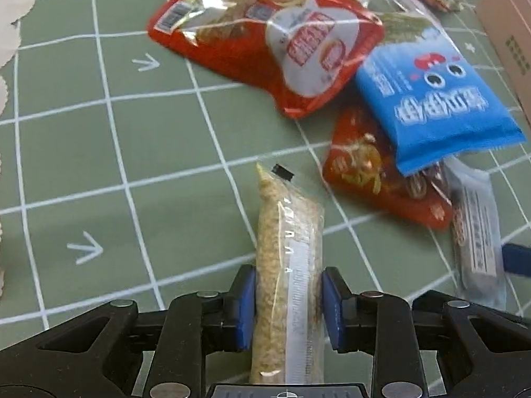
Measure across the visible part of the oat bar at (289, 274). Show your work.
Real size ≈ 2.4 cm
Edges: (256, 273), (321, 275)
Apparent size = √((321 - 256)² + (275 - 273)²) = 65 px
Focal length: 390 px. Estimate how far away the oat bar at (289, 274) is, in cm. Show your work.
Depth = focal length × real size / apparent size = 390 × 2.4 / 65 = 14.4 cm
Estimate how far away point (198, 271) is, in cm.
16.3
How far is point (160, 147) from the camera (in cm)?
18.4
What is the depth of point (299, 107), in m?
0.22
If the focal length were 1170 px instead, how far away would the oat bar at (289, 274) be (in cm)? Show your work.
Depth = focal length × real size / apparent size = 1170 × 2.4 / 65 = 43.2 cm
